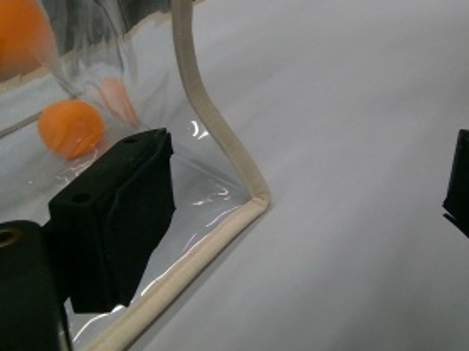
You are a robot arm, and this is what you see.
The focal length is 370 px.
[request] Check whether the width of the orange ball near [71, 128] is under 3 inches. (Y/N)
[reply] Y
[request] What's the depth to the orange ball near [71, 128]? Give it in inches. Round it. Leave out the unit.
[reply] 10
